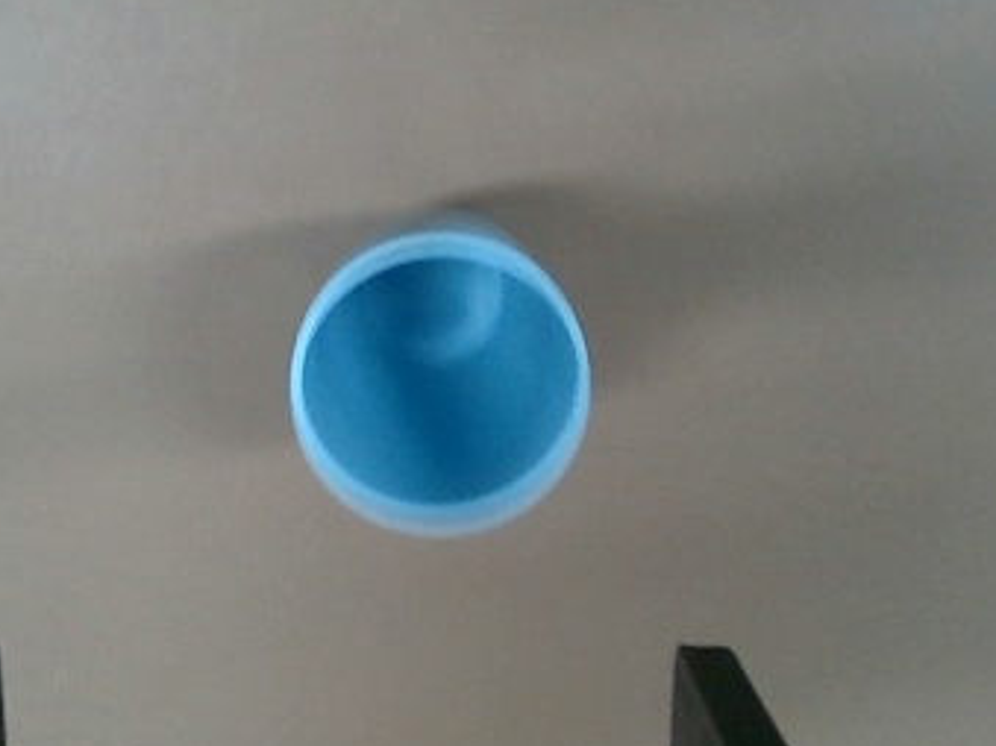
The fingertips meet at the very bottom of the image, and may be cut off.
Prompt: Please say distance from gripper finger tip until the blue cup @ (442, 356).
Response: 23.1 cm

